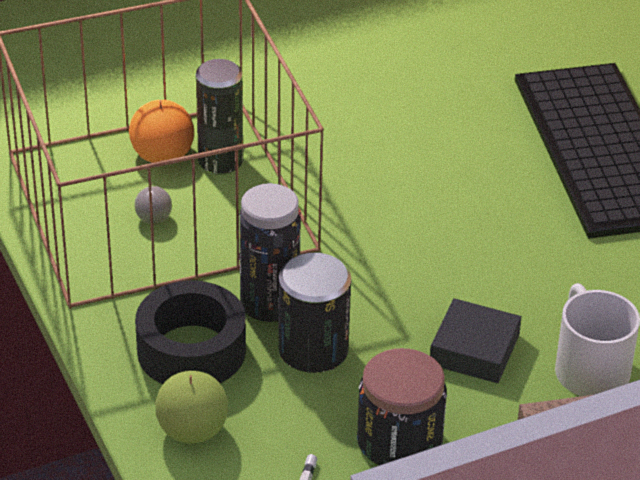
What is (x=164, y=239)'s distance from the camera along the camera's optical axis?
88.38 inches

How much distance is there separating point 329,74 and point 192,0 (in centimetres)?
23.6

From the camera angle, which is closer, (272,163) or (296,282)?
(296,282)

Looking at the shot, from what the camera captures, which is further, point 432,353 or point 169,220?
point 169,220

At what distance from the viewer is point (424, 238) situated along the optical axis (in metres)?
2.25

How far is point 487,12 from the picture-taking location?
2.59m

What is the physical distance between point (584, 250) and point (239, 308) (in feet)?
1.36

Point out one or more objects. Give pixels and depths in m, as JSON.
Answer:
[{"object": "jar", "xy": [266, 246], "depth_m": 2.068}]

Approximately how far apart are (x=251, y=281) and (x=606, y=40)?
68.6 centimetres

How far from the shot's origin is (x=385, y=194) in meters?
2.31

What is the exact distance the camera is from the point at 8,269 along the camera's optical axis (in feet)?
9.45

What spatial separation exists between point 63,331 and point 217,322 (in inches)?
6.49

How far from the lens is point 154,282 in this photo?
217.6cm

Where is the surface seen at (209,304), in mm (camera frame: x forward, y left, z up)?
(2114, 117, -68)

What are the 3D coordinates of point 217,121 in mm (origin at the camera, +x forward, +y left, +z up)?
(2275, 116, 135)

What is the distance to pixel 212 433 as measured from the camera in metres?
1.99

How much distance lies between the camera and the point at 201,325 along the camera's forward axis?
213.9 cm

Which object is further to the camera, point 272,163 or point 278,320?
point 272,163
